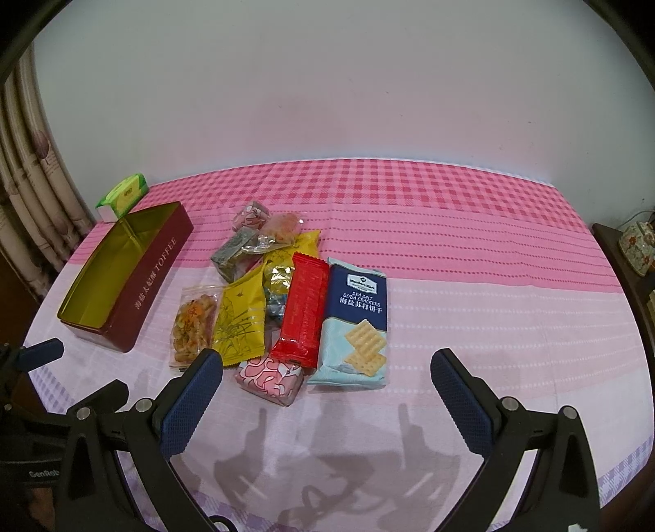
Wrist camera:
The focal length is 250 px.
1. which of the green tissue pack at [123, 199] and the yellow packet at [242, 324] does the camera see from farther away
green tissue pack
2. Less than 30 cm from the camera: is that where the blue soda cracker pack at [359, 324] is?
Yes.
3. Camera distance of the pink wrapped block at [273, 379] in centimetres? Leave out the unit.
17.2
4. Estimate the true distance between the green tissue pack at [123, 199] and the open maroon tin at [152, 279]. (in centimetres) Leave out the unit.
38.3
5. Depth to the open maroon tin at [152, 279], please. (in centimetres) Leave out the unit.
26.8
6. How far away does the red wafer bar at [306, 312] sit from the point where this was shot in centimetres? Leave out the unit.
20.9
